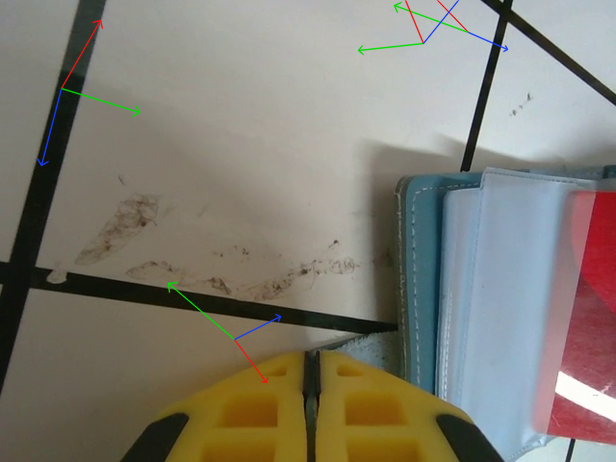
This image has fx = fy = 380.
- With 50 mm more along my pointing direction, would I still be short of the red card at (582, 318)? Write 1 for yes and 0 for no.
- 0
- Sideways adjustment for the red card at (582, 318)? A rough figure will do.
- Estimate: 85 mm to the right.
